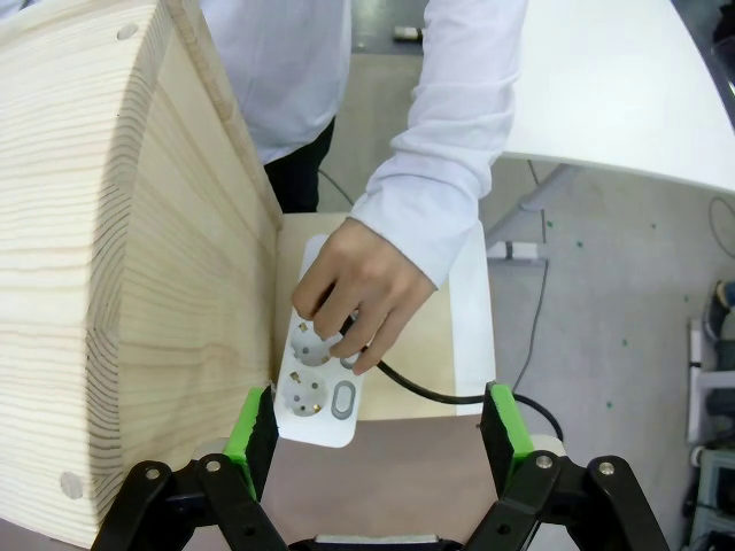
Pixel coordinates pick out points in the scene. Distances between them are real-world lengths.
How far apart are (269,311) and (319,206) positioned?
3.463 ft

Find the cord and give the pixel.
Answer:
(419, 389)

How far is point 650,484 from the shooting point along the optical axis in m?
1.238

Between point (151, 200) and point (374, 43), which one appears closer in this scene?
point (151, 200)

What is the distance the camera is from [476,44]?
0.248m

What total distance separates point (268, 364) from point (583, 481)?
30.1 centimetres

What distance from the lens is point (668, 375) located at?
1.330 metres

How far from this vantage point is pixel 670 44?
22.50 inches

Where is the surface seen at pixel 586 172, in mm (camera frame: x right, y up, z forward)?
(875, 446, 1470)

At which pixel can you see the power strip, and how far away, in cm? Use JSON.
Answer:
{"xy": [317, 396], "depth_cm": 32.7}

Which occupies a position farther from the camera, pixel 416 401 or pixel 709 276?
pixel 709 276

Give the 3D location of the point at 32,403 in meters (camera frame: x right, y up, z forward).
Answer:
(-0.088, -0.031, 0.080)

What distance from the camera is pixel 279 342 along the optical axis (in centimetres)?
37.7

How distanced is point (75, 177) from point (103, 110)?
0.021 meters

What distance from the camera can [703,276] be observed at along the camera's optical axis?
1427 mm

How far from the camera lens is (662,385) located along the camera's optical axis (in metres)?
1.322

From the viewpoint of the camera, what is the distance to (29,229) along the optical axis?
3.43 inches

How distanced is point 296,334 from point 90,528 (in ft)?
0.859
